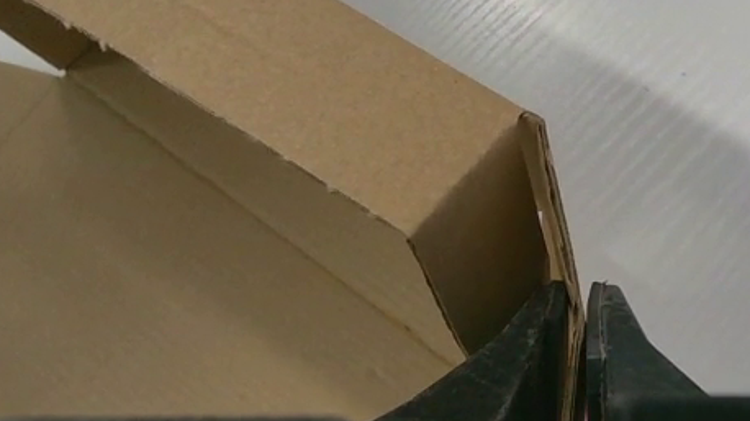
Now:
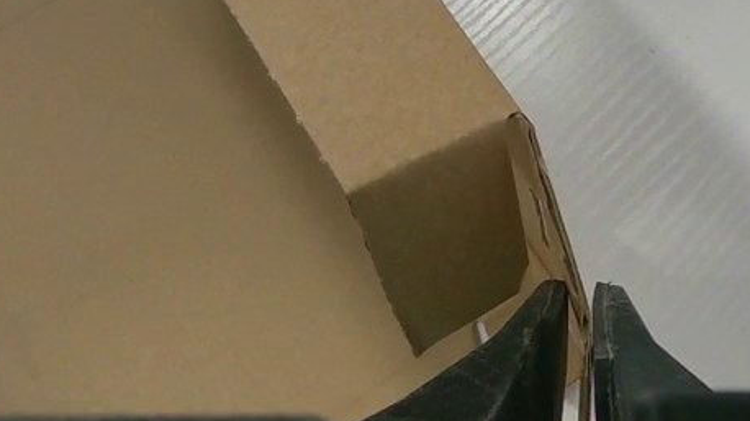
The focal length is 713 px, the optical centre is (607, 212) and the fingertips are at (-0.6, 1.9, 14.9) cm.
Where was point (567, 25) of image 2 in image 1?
[557, 66]
